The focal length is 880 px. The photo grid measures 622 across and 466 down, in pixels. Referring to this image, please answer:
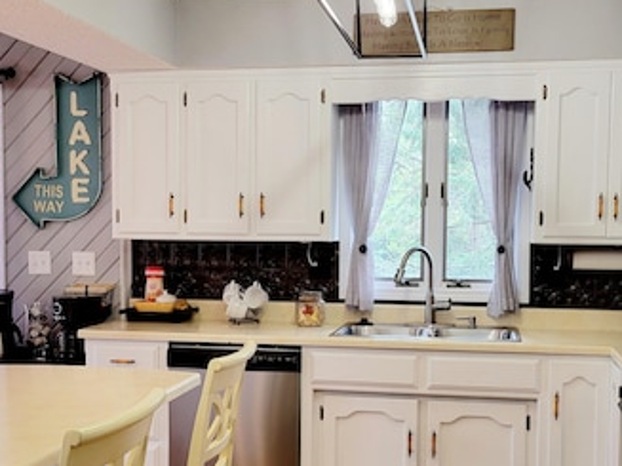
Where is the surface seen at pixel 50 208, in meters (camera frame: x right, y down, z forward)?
(-1.36, -0.13, 4.61)

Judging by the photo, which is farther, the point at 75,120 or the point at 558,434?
the point at 75,120

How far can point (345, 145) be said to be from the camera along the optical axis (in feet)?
14.0

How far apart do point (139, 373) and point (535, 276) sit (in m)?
2.18

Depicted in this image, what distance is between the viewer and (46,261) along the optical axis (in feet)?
15.2

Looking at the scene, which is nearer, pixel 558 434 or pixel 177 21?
pixel 558 434

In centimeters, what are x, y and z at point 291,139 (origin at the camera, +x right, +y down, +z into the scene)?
(-9, -43, 415)

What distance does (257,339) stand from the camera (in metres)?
3.81

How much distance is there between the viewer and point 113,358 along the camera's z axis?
4000 mm

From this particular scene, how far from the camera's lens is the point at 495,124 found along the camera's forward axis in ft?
13.5

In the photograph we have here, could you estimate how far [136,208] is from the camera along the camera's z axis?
4306 millimetres

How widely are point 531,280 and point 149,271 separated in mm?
1881

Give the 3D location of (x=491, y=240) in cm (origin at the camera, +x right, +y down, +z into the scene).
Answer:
(88, 4, 424)

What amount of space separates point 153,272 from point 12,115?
45.2 inches

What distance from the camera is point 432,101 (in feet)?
13.6

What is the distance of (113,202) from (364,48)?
1.45 metres

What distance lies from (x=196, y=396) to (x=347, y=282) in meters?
0.95

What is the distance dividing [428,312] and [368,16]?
141cm

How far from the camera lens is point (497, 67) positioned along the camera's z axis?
13.0ft

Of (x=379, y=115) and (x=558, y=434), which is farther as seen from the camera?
(x=379, y=115)

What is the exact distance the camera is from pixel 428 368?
369 centimetres
